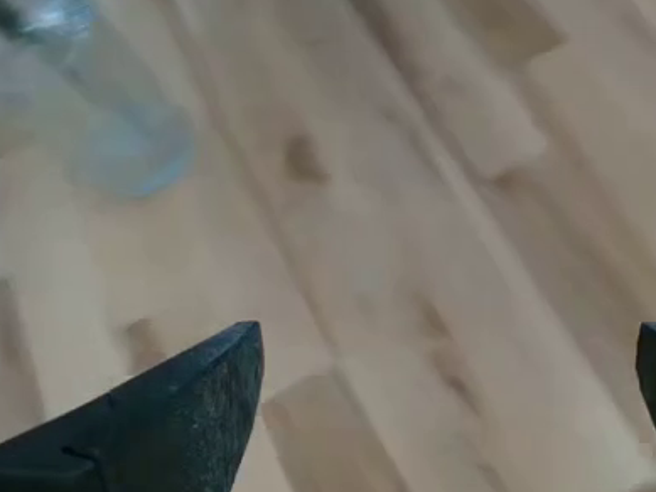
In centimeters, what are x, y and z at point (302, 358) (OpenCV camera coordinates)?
(-1.0, 5.0, 24.8)

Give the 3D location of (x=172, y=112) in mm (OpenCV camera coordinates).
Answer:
(-83, -73, 312)

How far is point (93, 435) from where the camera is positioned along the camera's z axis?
2.63 inches

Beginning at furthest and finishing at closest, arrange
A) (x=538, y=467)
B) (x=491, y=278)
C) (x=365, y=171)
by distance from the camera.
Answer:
(x=365, y=171) > (x=491, y=278) > (x=538, y=467)

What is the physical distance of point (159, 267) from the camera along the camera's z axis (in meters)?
0.28

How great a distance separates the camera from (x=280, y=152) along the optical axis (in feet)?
0.94

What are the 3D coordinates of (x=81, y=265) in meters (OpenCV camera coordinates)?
(-0.121, 0.010, 0.289)

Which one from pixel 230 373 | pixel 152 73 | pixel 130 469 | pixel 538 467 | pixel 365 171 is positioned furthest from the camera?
pixel 152 73

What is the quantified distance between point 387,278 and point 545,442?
0.10 metres

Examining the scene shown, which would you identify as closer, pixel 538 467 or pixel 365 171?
pixel 538 467

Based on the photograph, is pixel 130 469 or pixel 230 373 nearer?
pixel 130 469

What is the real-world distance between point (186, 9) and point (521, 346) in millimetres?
270

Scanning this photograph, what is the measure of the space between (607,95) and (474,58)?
0.07m

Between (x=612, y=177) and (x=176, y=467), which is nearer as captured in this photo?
(x=176, y=467)

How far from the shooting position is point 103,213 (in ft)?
0.98

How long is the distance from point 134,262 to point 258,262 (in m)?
0.06

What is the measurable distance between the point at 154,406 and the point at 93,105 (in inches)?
11.44

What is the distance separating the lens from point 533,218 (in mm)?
246

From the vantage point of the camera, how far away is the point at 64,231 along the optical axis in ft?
0.98

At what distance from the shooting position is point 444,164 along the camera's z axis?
265 mm

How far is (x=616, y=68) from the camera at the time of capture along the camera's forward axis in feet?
0.86

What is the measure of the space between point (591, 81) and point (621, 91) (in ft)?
0.05

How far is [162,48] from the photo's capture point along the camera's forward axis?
33.0cm
